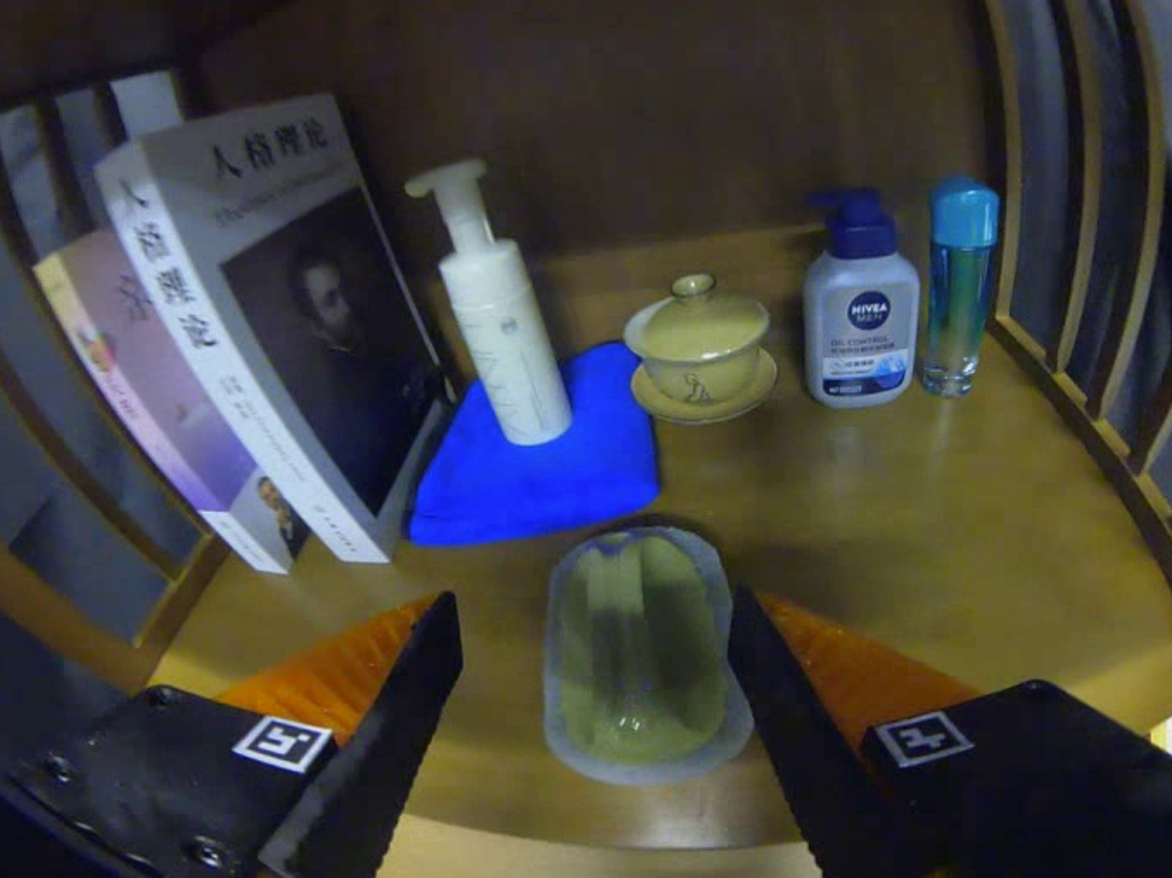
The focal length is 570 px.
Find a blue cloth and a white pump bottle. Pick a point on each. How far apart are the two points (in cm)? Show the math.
Blue cloth: at (500, 489), depth ≈ 28.8 cm
White pump bottle: at (486, 273), depth ≈ 27.7 cm
Offset across the image ≈ 12.7 cm
Depth offset = 28.8 − 27.7 = 1.1 cm
Total distance = √(offset across the image² + depth offset²) = √(12.7² + 1.1²) = 12.7 cm
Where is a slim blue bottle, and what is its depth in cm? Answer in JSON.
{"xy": [961, 204], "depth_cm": 22.7}
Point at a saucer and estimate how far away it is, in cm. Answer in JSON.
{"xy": [678, 412], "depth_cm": 32.6}
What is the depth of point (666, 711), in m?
0.16
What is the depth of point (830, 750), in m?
0.07
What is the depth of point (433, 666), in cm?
11.7
